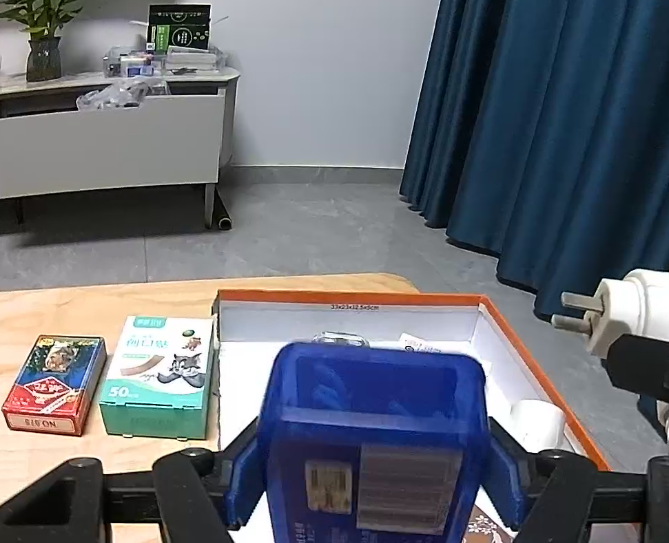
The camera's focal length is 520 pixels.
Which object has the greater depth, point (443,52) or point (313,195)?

point (313,195)

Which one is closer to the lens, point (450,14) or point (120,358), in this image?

point (120,358)

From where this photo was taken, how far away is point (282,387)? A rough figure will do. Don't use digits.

thirteen centimetres

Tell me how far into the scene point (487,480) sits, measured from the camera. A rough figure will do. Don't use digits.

eleven centimetres

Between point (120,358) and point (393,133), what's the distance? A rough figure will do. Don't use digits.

one hundred sixty-nine centimetres

